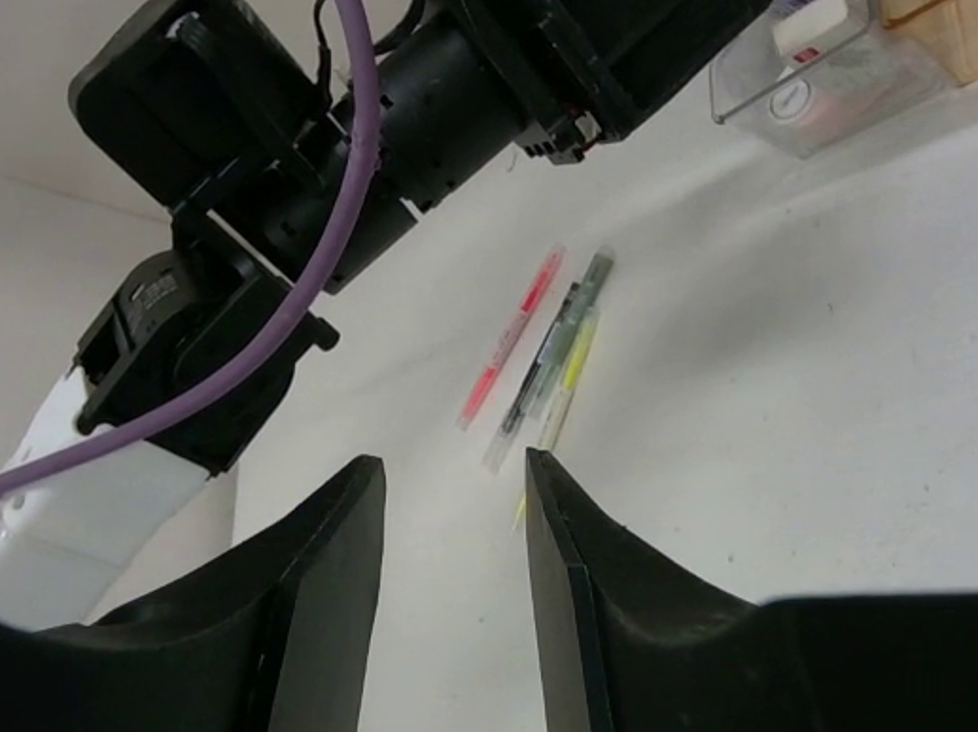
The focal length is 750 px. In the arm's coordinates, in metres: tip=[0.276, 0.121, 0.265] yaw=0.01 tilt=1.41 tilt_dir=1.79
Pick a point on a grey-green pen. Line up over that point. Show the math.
Grey-green pen: at (562, 339)
Where the gripper would land: (966, 580)
Offset right in the image ≈ -0.190 m
Offset up in the image ≈ 0.175 m
Image right, in the arm's axes = (cos(yaw), sin(yaw)) = (cos(0.01), sin(0.01)) = (1.000, 0.010)
Image up, in the arm's axes = (-sin(yaw), cos(yaw)) = (-0.010, 1.000)
Move = offset right × image right + offset up × image up = -0.190 × (1.000, 0.010) + 0.175 × (-0.010, 1.000) = (-0.192, 0.173) m
Goal = tip + move = (0.276, 0.121) + (-0.192, 0.173) = (0.084, 0.294) m
Length of the move = √((-0.192)² + 0.173²) = 0.258 m
Lined up before moving (within 0.02 m)? 0.258 ≥ 0.02, so no
